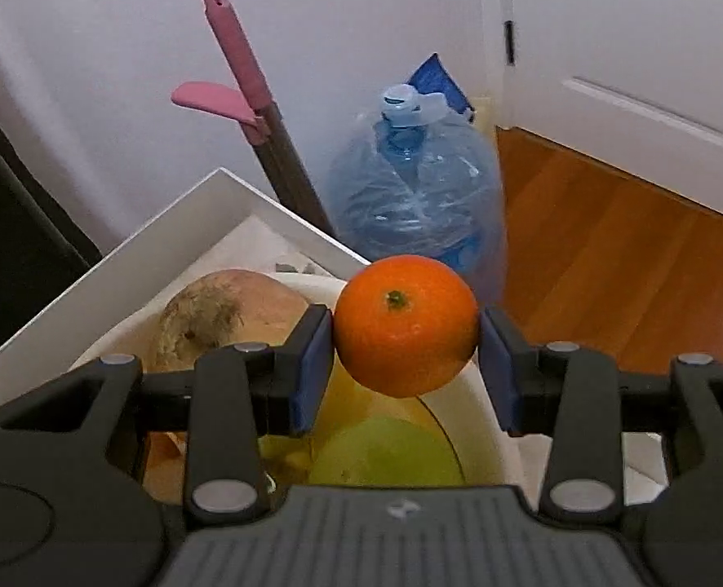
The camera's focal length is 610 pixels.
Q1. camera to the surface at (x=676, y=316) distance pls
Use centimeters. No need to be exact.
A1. The surface at (x=676, y=316) sits about 99 centimeters away.

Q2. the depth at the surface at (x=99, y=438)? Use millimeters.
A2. The camera is 71 millimeters from the surface at (x=99, y=438).

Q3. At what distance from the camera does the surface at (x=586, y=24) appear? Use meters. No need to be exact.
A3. Close to 0.97 meters.

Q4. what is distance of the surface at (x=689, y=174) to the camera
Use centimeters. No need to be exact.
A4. Roughly 105 centimeters from the viewpoint.

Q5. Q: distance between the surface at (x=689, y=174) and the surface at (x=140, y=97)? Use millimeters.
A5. About 985 millimeters apart.

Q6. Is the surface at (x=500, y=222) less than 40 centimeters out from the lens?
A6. no

